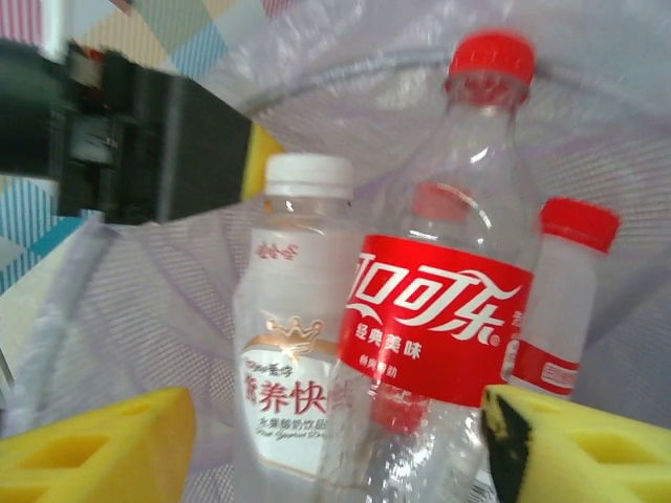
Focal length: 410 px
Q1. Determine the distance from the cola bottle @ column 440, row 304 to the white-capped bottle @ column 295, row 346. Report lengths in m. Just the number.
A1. 0.067

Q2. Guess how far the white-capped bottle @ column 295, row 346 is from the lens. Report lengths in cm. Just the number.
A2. 16.8

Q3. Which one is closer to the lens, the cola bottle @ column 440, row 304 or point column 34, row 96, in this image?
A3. cola bottle @ column 440, row 304

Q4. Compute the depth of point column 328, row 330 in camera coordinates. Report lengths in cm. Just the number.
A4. 17.0

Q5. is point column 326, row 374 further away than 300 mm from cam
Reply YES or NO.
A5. NO.

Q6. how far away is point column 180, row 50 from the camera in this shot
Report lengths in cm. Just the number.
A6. 60.2

